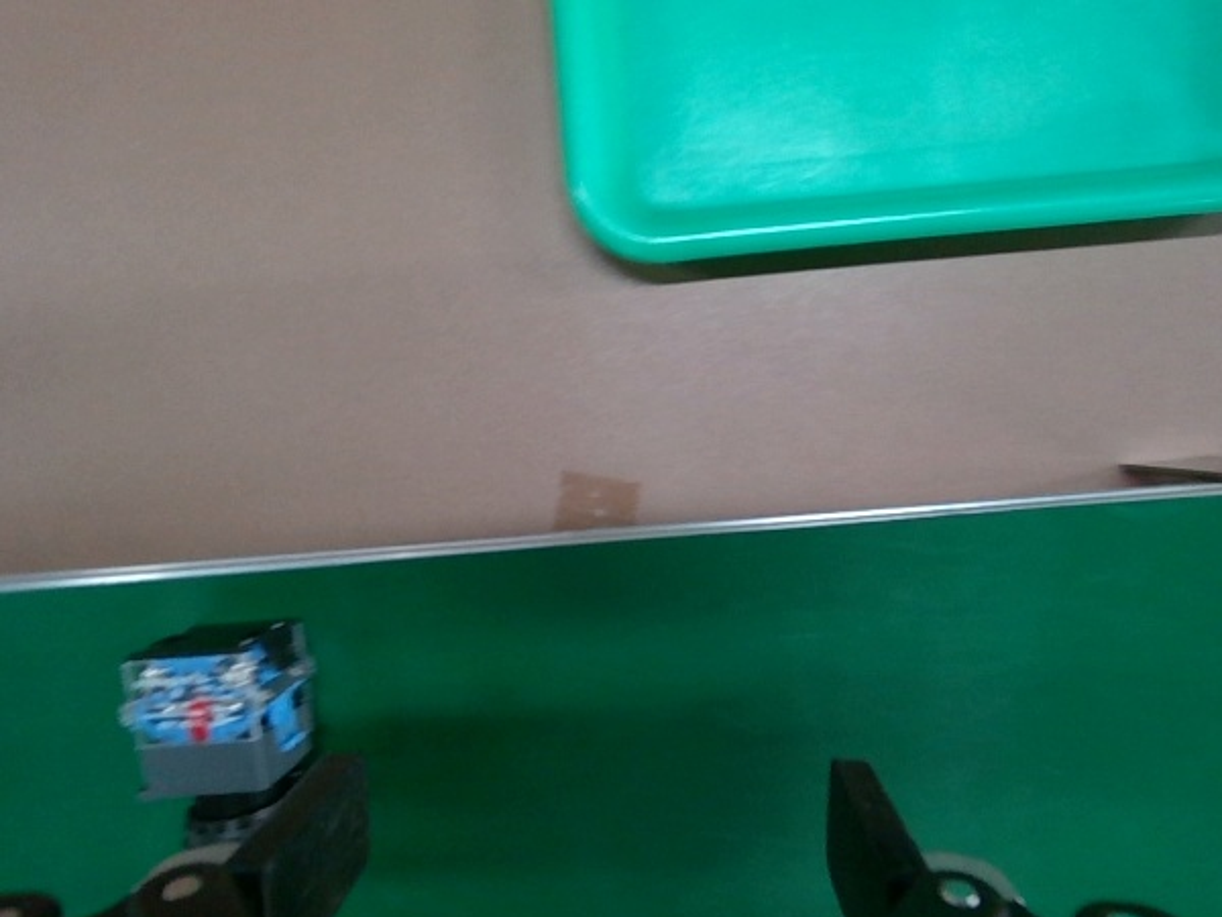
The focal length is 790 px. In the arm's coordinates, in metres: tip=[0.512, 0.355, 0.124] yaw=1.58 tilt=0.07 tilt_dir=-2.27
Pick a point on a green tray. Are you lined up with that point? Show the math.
Green tray: at (736, 127)
Where the gripper would land: (628, 689)
Error right in the picture ≈ 0.035 m
Error up in the picture ≈ 0.179 m
Picture right, in the arm's axes = (cos(yaw), sin(yaw)) = (cos(1.58), sin(1.58)) = (-0.009, 1.000)
Picture up, in the arm's axes = (-sin(yaw), cos(yaw)) = (-1.000, -0.009)
Move = error right · picture right + error up · picture up = 0.035 · (-0.009, 1.000) + 0.179 · (-1.000, -0.009) = (-0.179, 0.033) m
Goal = tip + move = (0.512, 0.355) + (-0.179, 0.033) = (0.333, 0.388) m
Distance to move = √((-0.179)² + 0.033²) = 0.182 m
Lined up (within 0.02 m)? 0.182 ≥ 0.02, so no
